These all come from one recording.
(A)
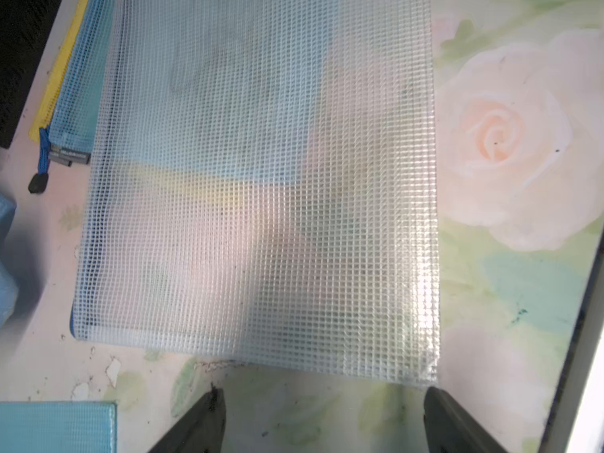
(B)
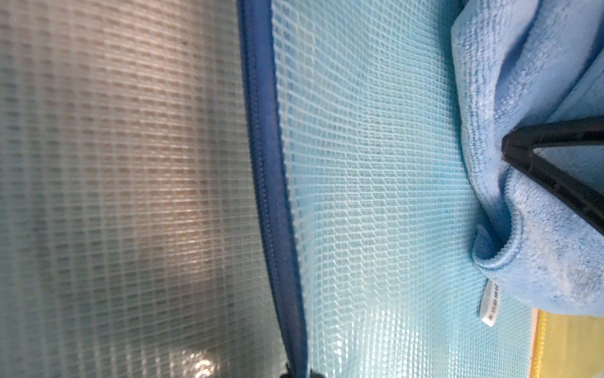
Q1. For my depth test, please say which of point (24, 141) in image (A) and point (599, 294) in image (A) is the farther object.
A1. point (24, 141) in image (A)

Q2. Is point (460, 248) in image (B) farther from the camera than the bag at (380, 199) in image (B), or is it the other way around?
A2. point (460, 248) in image (B)

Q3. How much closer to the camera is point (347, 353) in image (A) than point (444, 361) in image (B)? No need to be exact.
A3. 23 mm

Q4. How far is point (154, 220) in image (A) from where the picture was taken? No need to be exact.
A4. 188 mm

